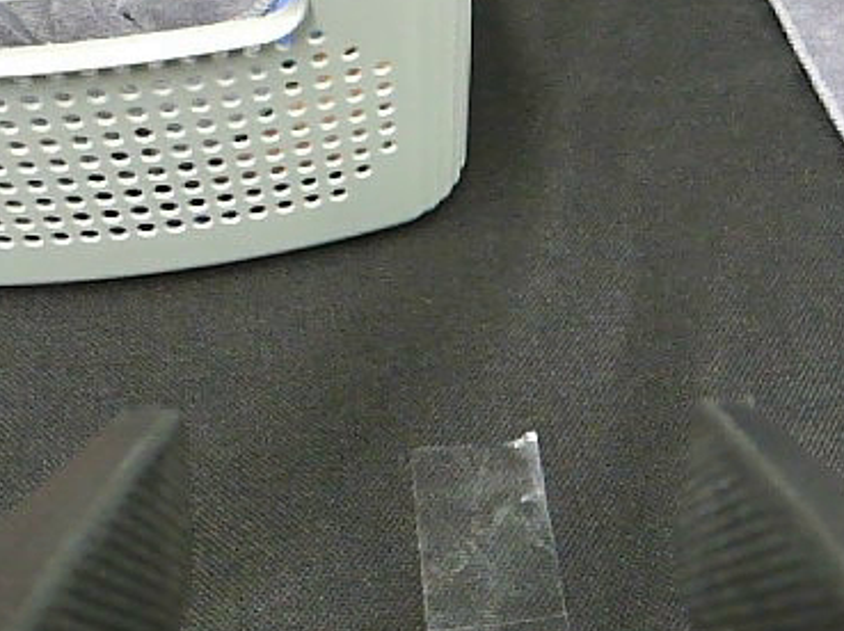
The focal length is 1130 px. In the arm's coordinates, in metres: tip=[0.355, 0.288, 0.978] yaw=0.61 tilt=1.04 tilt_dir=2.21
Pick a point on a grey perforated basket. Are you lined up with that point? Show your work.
Grey perforated basket: at (172, 149)
Going straight down, the gripper lands: below the picture
Offset right in the picture ~ -0.092 m
Offset up in the picture ~ 0.198 m
Picture right, in the arm's axes = (cos(yaw), sin(yaw)) = (cos(0.61), sin(0.61)) = (0.820, 0.573)
Picture up, in the arm's axes = (-sin(yaw), cos(yaw)) = (-0.573, 0.820)
Move = offset right * picture right + offset up * picture up = -0.092 * (0.820, 0.573) + 0.198 * (-0.573, 0.820) = (-0.189, 0.110) m
New position = tip + move = (0.355, 0.288) + (-0.189, 0.110) = (0.166, 0.398) m
Distance to move = sqrt((-0.189)**2 + 0.110**2) = 0.219 m
Lined up (within 0.02 m)? 0.219 >= 0.02, so no
